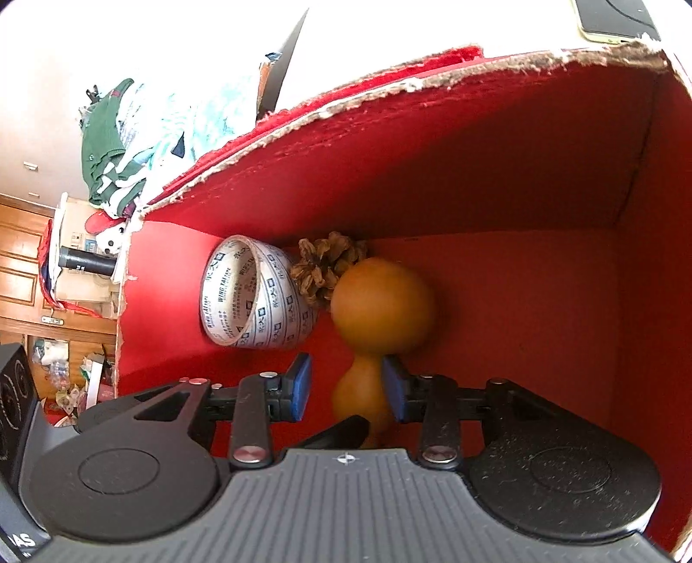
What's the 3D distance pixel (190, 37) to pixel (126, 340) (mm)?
~605 millimetres

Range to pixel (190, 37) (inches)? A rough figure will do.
~18 inches

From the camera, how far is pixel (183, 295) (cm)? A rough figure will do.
~25 centimetres

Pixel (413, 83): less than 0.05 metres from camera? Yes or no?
No

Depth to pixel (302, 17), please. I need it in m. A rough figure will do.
~0.38 metres

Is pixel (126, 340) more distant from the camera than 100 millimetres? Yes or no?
Yes

